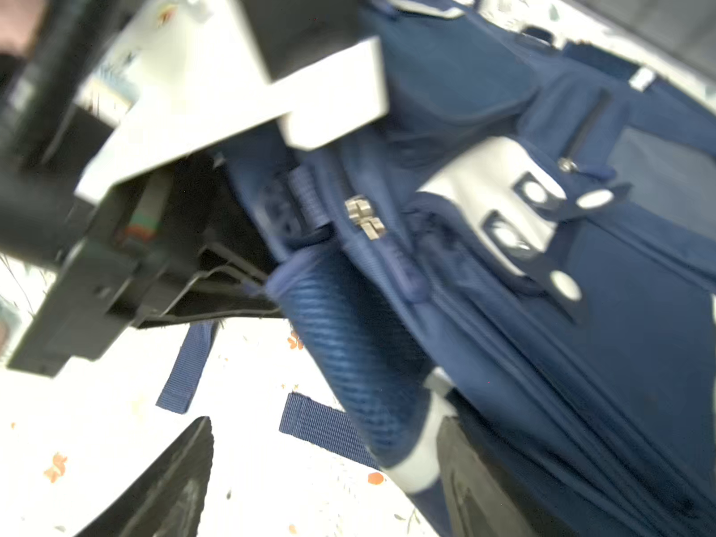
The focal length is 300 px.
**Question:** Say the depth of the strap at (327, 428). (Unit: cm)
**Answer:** 21.4 cm

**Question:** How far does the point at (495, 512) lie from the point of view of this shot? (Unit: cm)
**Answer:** 6.9 cm

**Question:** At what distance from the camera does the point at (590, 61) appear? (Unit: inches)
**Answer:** 10.2 in

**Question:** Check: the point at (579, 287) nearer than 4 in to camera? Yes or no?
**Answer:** no

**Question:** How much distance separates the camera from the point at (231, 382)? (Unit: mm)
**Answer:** 220 mm

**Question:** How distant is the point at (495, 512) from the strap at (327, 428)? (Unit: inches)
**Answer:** 6.4 in

